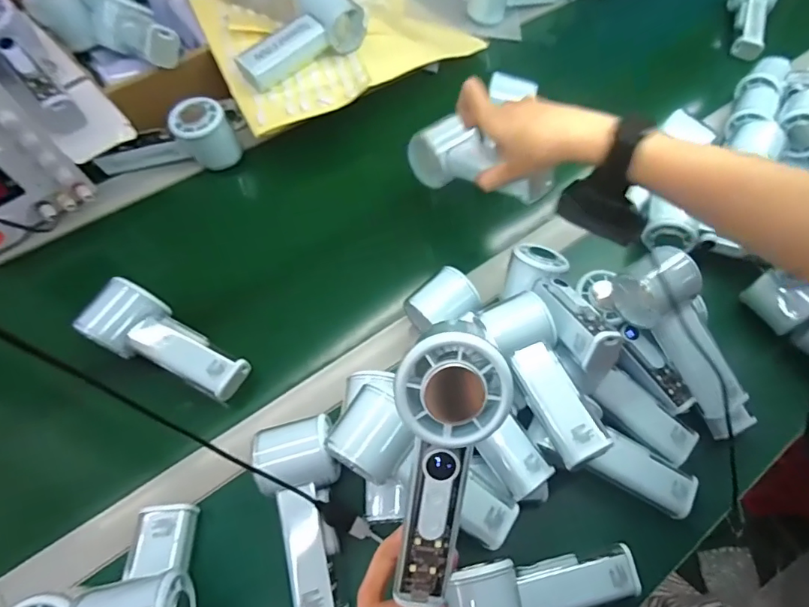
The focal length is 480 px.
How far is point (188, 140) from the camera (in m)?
0.519
